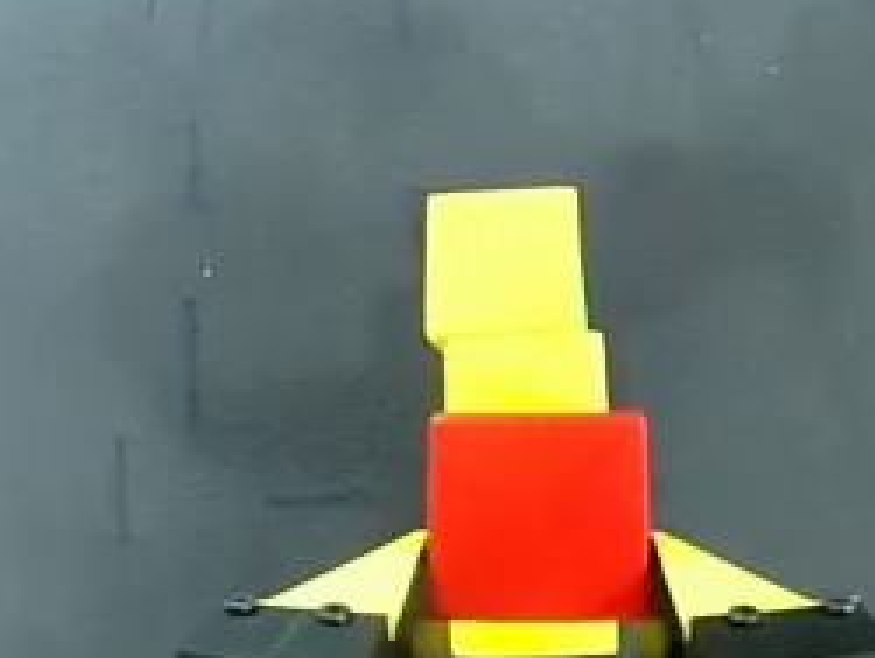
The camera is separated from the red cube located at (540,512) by 10.5 centimeters.
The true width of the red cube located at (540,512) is 3.3 centimeters.
